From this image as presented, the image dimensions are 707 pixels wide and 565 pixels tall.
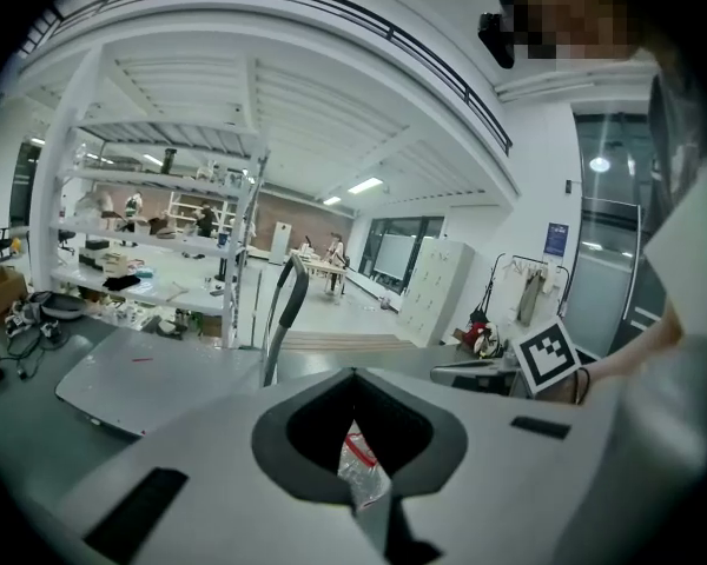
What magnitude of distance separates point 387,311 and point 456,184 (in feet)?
10.066

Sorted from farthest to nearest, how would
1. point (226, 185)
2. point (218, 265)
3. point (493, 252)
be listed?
point (218, 265), point (493, 252), point (226, 185)

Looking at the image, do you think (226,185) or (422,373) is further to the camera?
(422,373)

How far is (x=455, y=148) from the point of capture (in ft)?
4.953

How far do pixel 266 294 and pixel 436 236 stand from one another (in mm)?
3895

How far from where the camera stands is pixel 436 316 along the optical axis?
2.801 meters

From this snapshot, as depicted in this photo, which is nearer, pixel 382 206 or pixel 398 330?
pixel 398 330

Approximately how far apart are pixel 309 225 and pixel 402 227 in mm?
2852

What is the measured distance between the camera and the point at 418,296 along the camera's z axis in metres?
3.182

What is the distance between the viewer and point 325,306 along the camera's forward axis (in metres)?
3.514

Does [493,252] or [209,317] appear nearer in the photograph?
[209,317]

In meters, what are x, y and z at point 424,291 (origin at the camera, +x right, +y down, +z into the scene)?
(1.280, 0.161, 3.080)

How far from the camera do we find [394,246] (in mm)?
5089

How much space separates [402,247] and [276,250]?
3.932m

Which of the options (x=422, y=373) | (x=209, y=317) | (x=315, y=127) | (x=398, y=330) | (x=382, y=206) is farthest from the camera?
(x=382, y=206)

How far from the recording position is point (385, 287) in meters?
4.889

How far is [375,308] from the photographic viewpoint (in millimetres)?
4153

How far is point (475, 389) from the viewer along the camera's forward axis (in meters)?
0.179

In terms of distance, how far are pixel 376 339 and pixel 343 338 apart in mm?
488

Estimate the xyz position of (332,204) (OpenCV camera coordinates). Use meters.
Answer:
(-0.642, -2.468, 5.286)

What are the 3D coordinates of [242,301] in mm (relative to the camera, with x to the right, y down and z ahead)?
(-1818, 323, 2616)

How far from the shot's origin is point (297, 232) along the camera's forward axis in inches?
214.65

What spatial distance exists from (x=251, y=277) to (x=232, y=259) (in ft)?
10.708
